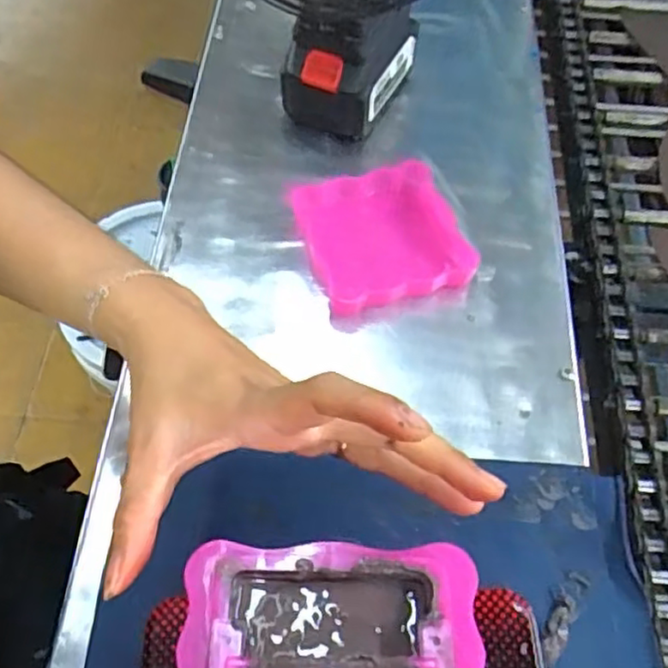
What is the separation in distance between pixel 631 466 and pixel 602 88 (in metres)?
0.374

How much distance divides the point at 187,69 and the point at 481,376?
1462 mm

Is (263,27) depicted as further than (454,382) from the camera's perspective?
Yes

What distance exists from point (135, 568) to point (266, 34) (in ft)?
1.781

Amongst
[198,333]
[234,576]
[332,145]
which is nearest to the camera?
[234,576]

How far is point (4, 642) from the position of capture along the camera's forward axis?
365 mm

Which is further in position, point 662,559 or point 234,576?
point 662,559

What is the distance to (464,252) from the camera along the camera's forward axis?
477 mm

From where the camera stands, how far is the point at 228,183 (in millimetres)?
515

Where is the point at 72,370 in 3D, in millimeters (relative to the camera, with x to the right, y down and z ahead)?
(-507, 74, 1274)

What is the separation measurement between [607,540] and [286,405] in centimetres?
23.4

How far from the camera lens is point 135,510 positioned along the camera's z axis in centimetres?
24.2

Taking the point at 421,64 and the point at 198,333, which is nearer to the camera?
the point at 198,333

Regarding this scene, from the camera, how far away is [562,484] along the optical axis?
0.387 m

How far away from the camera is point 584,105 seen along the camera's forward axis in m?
0.615

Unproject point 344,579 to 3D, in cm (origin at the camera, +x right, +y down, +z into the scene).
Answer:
(0.4, 9.2, 24.3)

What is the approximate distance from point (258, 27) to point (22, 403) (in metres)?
0.888

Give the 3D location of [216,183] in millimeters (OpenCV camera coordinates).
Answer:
(-90, -113, 513)

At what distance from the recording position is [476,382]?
43.0cm

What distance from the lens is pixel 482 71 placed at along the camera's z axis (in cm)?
61.2

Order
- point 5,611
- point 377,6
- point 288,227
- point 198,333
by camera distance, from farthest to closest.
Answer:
point 288,227
point 377,6
point 5,611
point 198,333

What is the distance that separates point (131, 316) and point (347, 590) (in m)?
0.150

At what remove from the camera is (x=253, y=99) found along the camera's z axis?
591 millimetres
